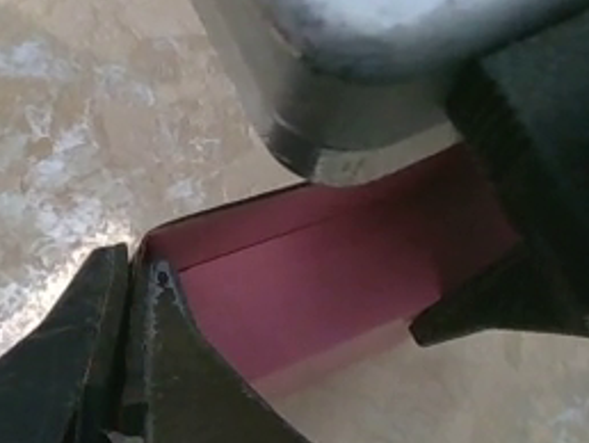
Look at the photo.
I want to know how far the spot at pixel (218, 341) is from the camera. In cm, please.
Answer: 15.5 cm
I want to know how far the spot at pixel (460, 348) is from the camera. In cm, please.
Answer: 28.2 cm
I want to know how far the spot at pixel (263, 108) is from the camera. In cm, please.
Answer: 6.5 cm
